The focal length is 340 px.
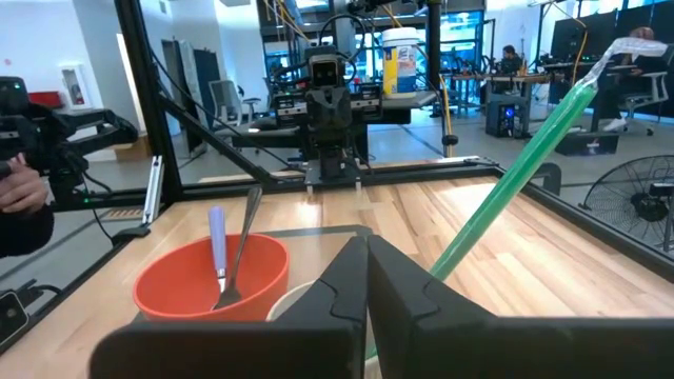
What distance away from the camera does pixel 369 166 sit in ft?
2.690

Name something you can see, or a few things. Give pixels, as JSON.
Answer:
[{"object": "green utensil", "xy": [506, 184]}]

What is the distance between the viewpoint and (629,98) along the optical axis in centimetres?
408.5

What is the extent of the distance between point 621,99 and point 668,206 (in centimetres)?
329.4

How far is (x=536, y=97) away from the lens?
463.2cm

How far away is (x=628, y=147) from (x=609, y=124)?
0.472 metres

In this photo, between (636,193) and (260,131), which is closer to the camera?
(260,131)

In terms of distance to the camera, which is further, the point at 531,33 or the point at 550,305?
the point at 531,33

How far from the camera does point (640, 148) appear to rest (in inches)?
144.70

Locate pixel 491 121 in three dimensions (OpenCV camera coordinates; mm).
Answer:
(2175, -974, 4711)

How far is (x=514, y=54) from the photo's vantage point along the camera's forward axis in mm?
4678

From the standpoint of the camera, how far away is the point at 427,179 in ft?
2.508

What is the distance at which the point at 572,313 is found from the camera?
0.346 m

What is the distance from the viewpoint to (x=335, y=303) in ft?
0.208

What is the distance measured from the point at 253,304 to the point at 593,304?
348 millimetres

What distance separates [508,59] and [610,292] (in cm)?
523.9

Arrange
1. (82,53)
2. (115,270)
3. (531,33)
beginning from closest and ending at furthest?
(115,270), (82,53), (531,33)

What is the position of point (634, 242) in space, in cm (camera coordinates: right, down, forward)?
(38.1, 6.4, 42.9)
